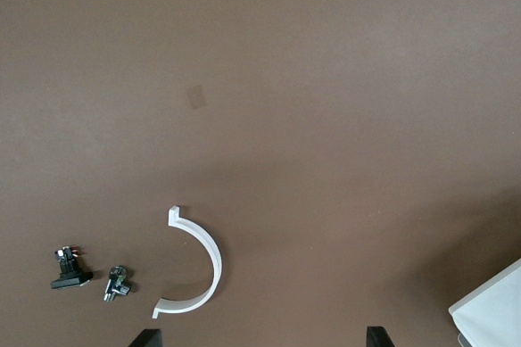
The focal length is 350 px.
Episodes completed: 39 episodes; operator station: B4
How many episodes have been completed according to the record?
39 episodes
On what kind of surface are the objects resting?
A plain brown surface
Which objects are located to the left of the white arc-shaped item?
Two small, mostly black objects are to the left of the white arc-shaped item.
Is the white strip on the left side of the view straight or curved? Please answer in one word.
Curved
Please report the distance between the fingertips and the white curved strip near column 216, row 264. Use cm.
38.9 cm
